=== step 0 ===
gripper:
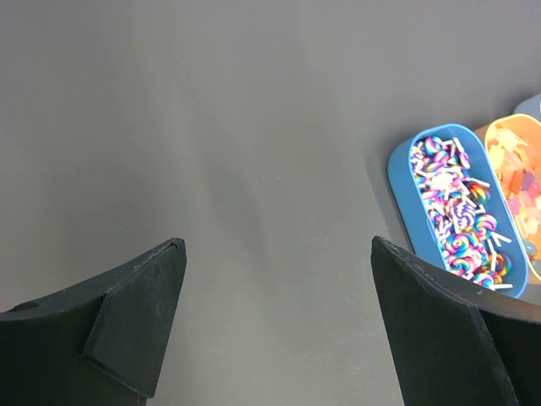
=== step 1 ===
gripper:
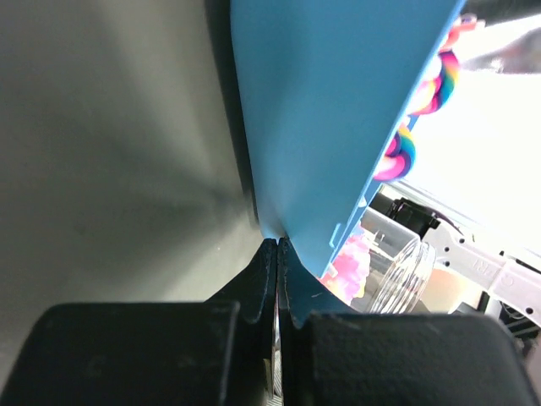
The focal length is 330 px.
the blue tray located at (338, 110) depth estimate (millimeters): 70
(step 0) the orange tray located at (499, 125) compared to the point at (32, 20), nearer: point at (32, 20)
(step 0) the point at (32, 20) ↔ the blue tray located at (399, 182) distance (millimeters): 368
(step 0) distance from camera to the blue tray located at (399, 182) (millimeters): 335
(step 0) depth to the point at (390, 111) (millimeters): 373
